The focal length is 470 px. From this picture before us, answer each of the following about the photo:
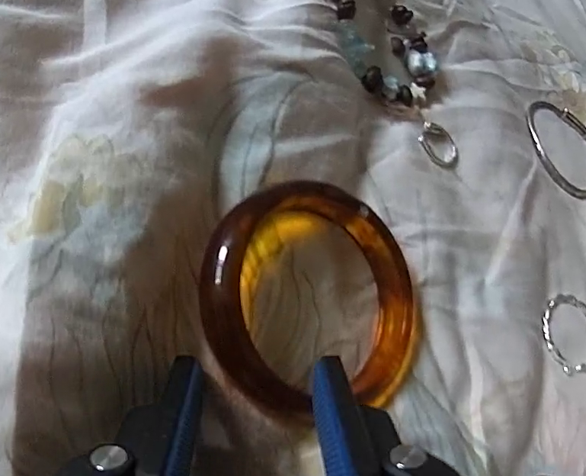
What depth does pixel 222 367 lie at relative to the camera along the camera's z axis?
0.403 feet

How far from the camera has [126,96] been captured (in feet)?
0.428

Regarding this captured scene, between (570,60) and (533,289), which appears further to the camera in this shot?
(570,60)

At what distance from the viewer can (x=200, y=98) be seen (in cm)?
14.4

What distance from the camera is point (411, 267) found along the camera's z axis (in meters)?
0.172

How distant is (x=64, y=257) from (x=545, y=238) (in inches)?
8.30

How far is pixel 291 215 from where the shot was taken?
15.2cm

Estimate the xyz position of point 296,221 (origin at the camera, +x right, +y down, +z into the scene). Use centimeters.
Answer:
(0.1, -0.5, 15.3)

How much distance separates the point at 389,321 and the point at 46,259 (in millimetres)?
111

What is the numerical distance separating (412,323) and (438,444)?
0.043 m

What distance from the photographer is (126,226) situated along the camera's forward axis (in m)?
0.114

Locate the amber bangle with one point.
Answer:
(309, 294)

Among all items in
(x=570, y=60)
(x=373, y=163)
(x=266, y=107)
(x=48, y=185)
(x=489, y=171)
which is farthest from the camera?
(x=570, y=60)

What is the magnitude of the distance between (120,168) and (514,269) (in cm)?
16.5

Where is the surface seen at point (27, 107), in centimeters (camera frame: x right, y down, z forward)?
(-8.4, -4.2, 12.8)

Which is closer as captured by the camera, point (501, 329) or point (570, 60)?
point (501, 329)

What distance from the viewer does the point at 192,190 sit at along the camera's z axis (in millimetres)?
134

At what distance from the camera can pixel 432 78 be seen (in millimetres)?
218
